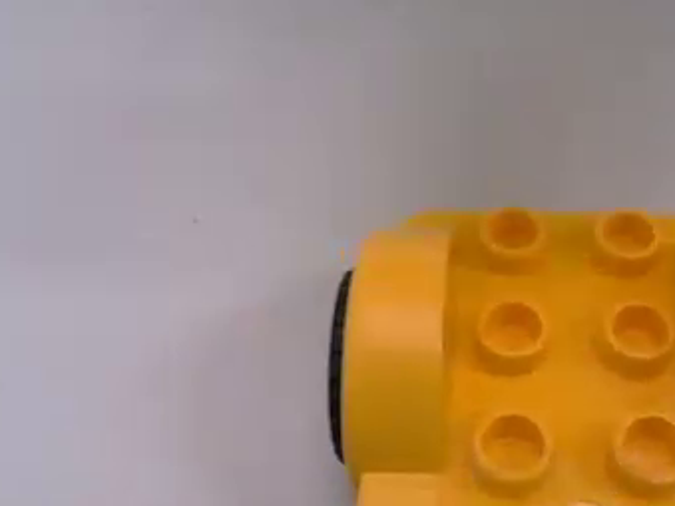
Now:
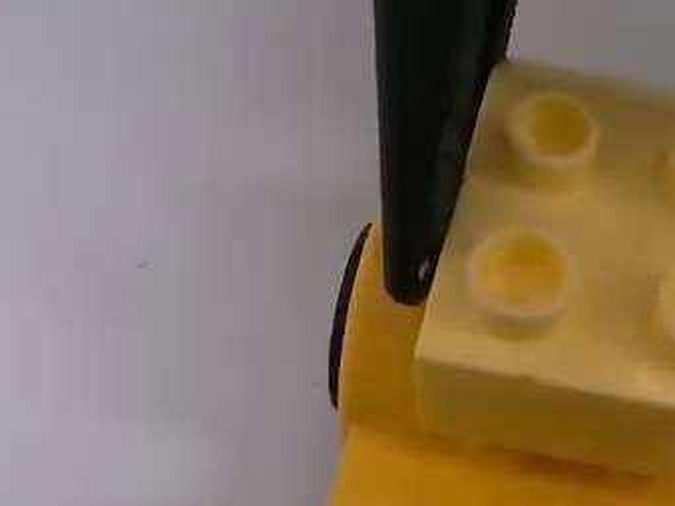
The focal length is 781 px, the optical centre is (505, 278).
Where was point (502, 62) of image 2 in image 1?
moved
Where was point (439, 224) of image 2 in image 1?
moved
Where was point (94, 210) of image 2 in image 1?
out of view
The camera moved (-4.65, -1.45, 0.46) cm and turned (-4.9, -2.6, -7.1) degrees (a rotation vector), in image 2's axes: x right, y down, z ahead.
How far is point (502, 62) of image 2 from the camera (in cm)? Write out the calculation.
In image 1: it moved, so can't triangulate
Depth ≈ 8.6 cm
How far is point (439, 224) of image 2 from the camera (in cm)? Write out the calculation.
In image 1: it moved, so can't triangulate
Depth ≈ 7.6 cm
